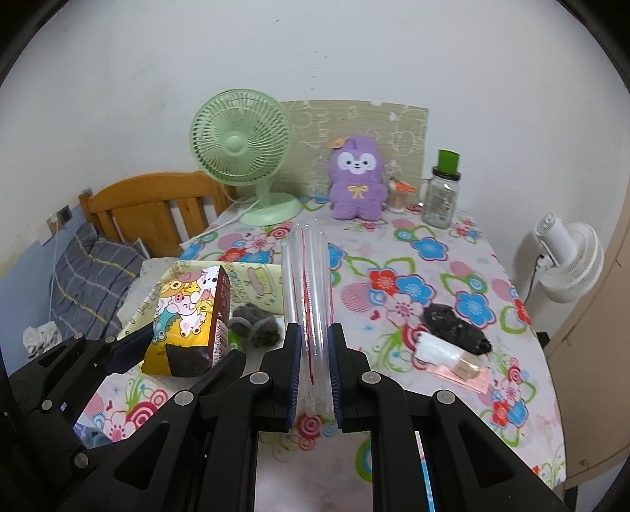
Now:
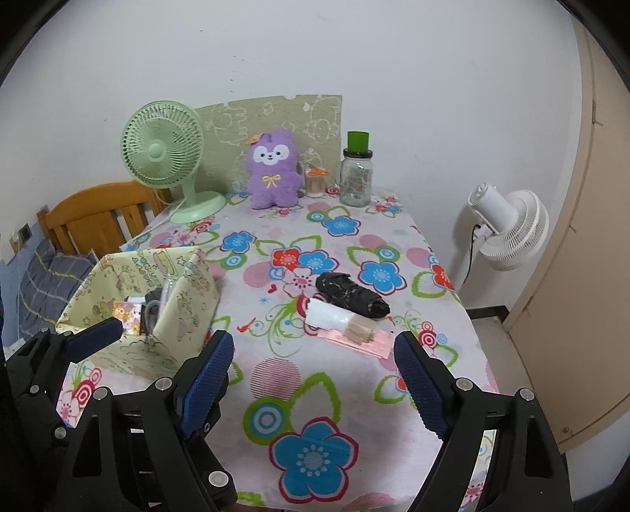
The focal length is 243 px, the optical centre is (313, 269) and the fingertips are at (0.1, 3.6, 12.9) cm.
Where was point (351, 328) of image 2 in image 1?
[460, 365]
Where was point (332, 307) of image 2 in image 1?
[441, 341]
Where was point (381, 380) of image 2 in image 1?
[480, 414]
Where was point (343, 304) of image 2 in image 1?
[449, 338]
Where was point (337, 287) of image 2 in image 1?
[446, 322]
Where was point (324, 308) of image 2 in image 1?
[435, 342]
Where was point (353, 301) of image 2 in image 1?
[460, 337]
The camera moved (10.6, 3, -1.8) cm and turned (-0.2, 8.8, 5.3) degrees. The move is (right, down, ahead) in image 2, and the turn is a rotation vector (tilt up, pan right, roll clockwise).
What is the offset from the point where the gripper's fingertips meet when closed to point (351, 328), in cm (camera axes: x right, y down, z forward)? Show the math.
Match in image 1: (460, 365)
Lens distortion: too large to triangulate
Estimated depth ≈ 28.5 cm
Right of the camera ≈ 4.6 cm
Down from the camera ≈ 7.1 cm
From the fingertips = (right, down, depth) - fingertips = (4.6, 7.1, 28.5) - (0.1, 3.6, 12.9) = (4.5, 3.5, 15.6) cm
Between the fingers? no
